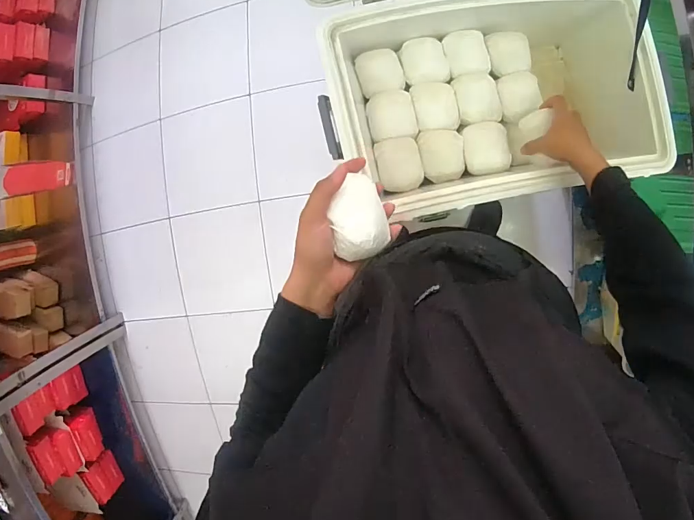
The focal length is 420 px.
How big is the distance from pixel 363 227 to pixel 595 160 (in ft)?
1.020

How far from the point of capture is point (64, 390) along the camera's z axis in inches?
59.39

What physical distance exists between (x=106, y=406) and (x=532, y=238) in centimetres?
196.2

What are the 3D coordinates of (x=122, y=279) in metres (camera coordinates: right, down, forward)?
(-1.018, 0.060, 1.709)

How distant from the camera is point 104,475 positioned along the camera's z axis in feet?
5.299

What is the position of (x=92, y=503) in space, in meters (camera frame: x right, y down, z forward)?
(-1.332, 1.128, 1.559)

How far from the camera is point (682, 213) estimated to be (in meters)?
0.833

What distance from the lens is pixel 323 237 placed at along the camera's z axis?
397 millimetres

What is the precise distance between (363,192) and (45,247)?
1.951 meters

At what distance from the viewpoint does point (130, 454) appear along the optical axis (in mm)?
1699

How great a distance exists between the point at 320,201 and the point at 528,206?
1175 millimetres

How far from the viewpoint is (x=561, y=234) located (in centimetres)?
126.1

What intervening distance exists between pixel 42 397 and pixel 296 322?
1.667 m

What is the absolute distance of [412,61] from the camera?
2.048 ft

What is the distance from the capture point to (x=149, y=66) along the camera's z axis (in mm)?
1473

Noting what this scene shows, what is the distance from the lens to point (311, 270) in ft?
1.305

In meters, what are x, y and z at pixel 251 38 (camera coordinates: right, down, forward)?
(-0.381, -0.828, 1.397)
